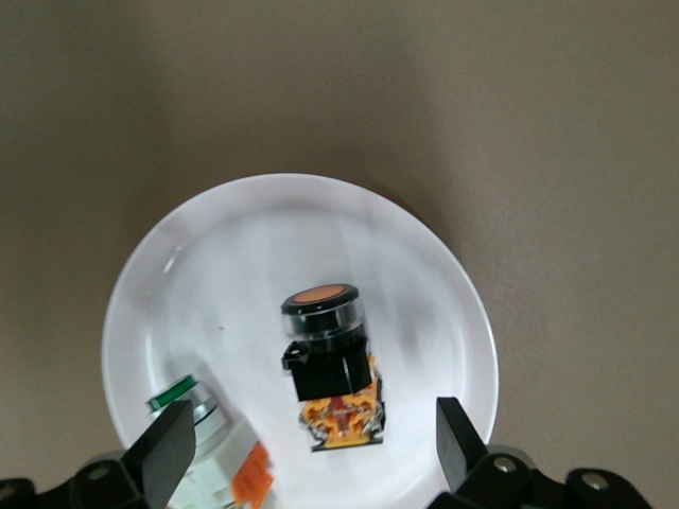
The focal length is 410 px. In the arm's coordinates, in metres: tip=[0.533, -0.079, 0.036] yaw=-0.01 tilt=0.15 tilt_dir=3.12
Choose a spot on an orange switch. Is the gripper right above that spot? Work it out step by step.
Orange switch: at (326, 361)
Spot straight below the gripper: (319, 394)
Offset right in the picture ~ 0.003 m
Offset up in the picture ~ 0.015 m
Picture right, in the arm's axes = (cos(yaw), sin(yaw)) = (cos(-0.01), sin(-0.01)) = (1.000, -0.010)
Picture up, in the arm's axes = (-sin(yaw), cos(yaw)) = (0.010, 1.000)
Move = offset right * picture right + offset up * picture up = 0.003 * (1.000, -0.010) + 0.015 * (0.010, 1.000) = (0.003, 0.015) m
New position = tip + move = (0.533, -0.079) + (0.003, 0.015) = (0.536, -0.064) m
Length of the move = sqrt(0.003**2 + 0.015**2) = 0.015 m
Lined up (within 0.02 m)? 0.015 < 0.02, so yes
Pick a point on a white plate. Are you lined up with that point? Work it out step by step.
White plate: at (424, 266)
Spot straight below the gripper: (319, 394)
Offset right in the picture ~ 0.044 m
Offset up in the picture ~ 0.051 m
Picture right, in the arm's axes = (cos(yaw), sin(yaw)) = (cos(-0.01), sin(-0.01)) = (1.000, -0.010)
Picture up, in the arm's axes = (-sin(yaw), cos(yaw)) = (0.010, 1.000)
Move = offset right * picture right + offset up * picture up = 0.044 * (1.000, -0.010) + 0.051 * (0.010, 1.000) = (0.045, 0.051) m
New position = tip + move = (0.533, -0.079) + (0.045, 0.051) = (0.578, -0.028) m
Length of the move = sqrt(0.045**2 + 0.051**2) = 0.068 m
Lined up (within 0.02 m)? 0.068 >= 0.02, so no
